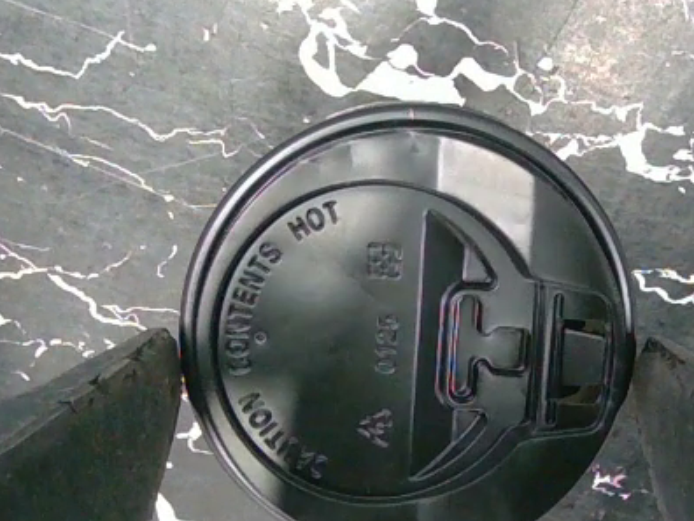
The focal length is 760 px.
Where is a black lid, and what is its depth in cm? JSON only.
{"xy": [407, 342], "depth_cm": 14.0}
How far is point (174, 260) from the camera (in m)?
0.26
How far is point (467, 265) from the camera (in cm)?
13.8
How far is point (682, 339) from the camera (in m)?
0.27
